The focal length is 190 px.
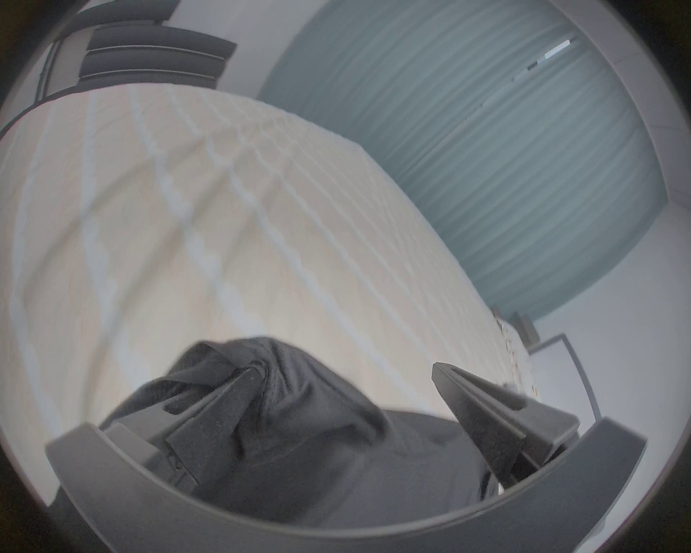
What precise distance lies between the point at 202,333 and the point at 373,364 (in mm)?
151

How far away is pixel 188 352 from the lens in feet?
0.27

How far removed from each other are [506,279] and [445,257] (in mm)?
969

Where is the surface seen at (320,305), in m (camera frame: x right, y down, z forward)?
(-0.023, 0.027, 0.172)

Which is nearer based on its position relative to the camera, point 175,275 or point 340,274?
point 175,275

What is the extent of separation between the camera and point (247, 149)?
223mm

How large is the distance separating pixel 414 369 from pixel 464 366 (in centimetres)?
20.4

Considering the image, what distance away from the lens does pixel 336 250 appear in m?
0.23

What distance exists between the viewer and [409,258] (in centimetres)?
40.8

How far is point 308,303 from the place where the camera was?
0.539 ft

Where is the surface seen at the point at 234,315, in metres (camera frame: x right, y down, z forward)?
(-0.076, 0.027, 0.116)

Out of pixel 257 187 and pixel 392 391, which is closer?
pixel 392 391

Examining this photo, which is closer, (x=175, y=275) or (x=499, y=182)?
(x=175, y=275)

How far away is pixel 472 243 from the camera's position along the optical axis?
3.992 feet

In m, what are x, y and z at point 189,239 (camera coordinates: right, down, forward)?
(-0.118, -0.028, 0.115)

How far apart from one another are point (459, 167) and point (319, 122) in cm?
113.2

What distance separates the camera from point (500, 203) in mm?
1011

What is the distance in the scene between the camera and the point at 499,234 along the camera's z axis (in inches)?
43.31

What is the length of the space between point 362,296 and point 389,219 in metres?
0.31

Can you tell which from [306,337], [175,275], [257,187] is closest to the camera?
[175,275]

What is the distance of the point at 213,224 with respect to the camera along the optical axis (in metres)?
0.14

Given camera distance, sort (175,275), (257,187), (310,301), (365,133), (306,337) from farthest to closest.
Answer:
(365,133)
(257,187)
(310,301)
(306,337)
(175,275)

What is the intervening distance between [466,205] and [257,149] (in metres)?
1.37
